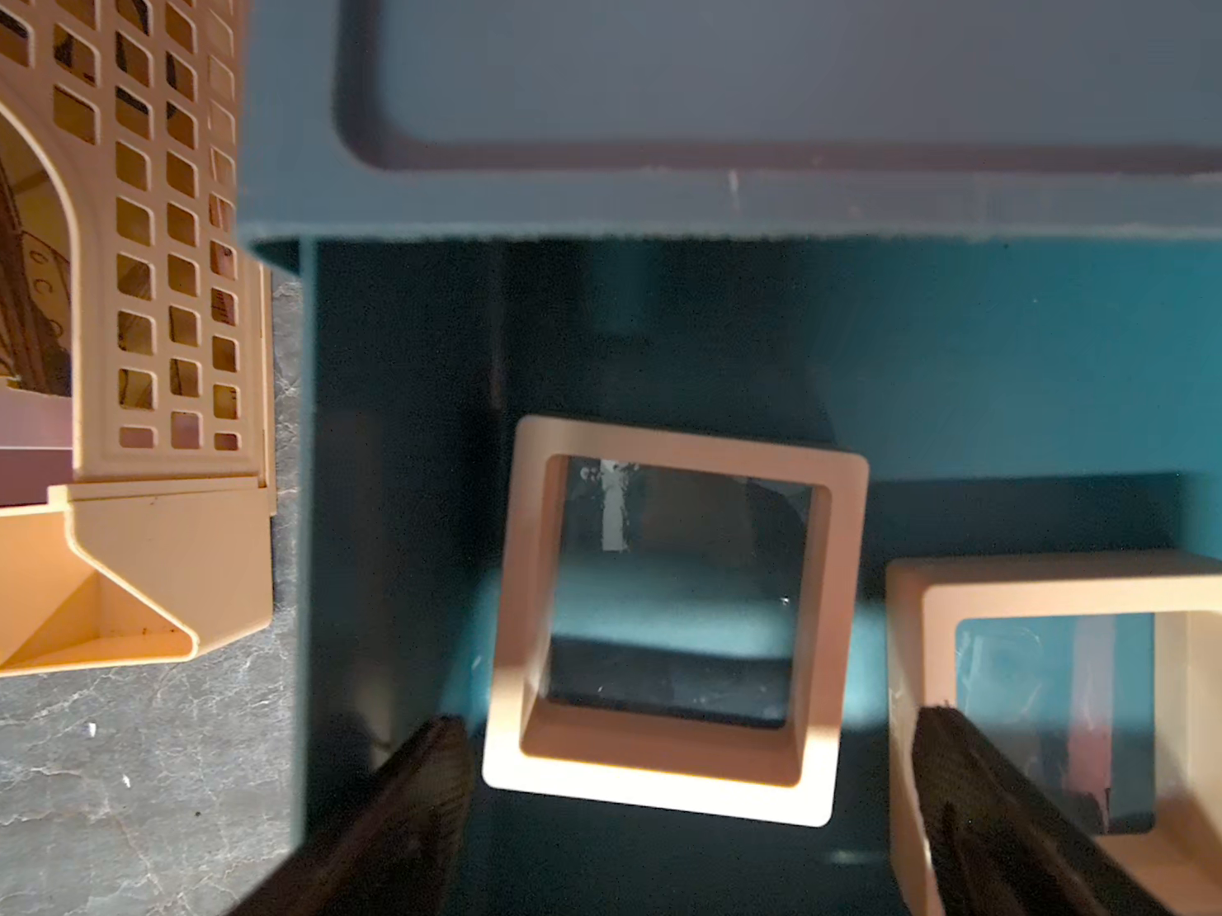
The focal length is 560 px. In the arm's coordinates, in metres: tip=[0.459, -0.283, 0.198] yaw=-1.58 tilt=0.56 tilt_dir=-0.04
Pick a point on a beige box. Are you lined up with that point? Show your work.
Beige box: at (1202, 859)
Where the gripper would land: (690, 679)
Gap right in the picture ~ 0.107 m
Gap up in the picture ~ -0.033 m
Picture right, in the arm's axes = (cos(yaw), sin(yaw)) = (cos(-1.58), sin(-1.58)) = (-0.009, -1.000)
Picture up, in the arm's axes = (-sin(yaw), cos(yaw)) = (1.000, -0.009)
Move = gap right * picture right + gap up * picture up = 0.107 * (-0.009, -1.000) + (-0.033) * (1.000, -0.009) = (-0.034, -0.107) m
Target = tip + move = (0.459, -0.283) + (-0.034, -0.107) = (0.425, -0.390) m
Length of the move = sqrt((-0.034)**2 + (-0.107)**2) = 0.112 m
Lined up (within 0.02 m)? 0.112 >= 0.02, so no
